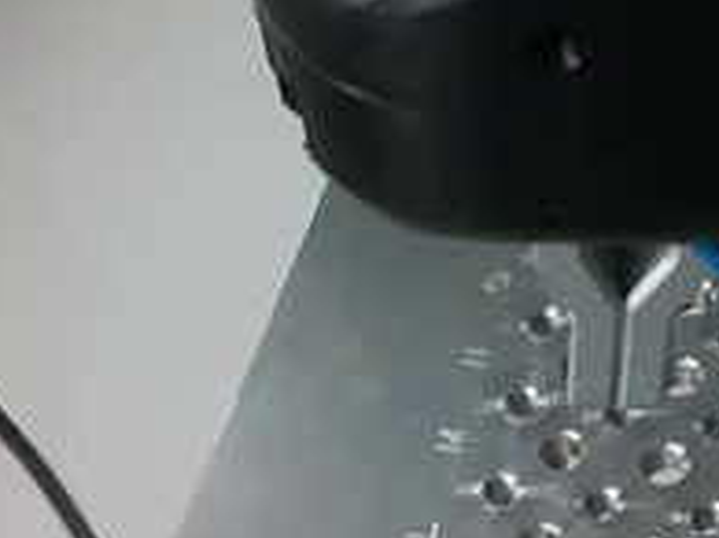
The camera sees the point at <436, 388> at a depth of 9.0 in.
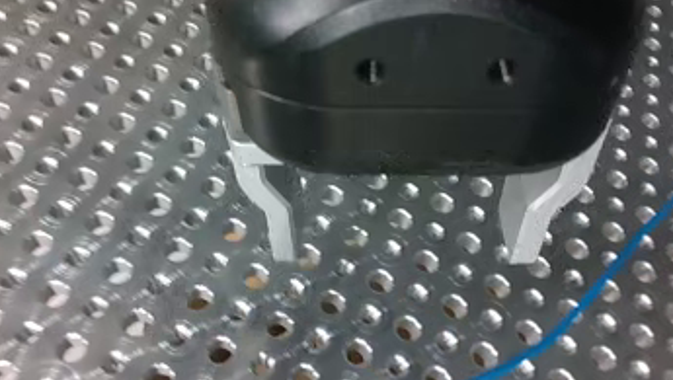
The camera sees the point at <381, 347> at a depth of 7.9 in.
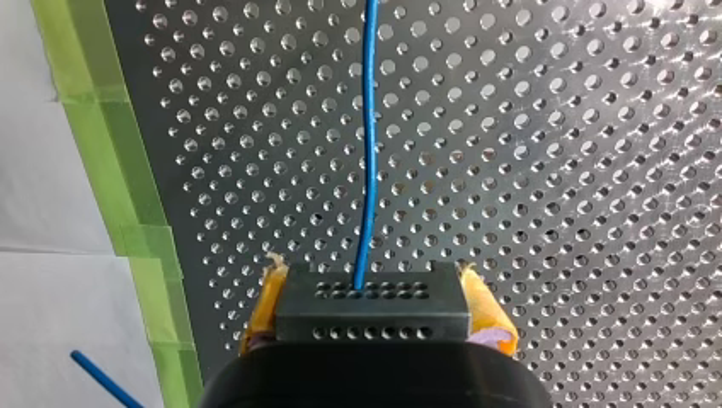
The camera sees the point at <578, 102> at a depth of 12.3 in.
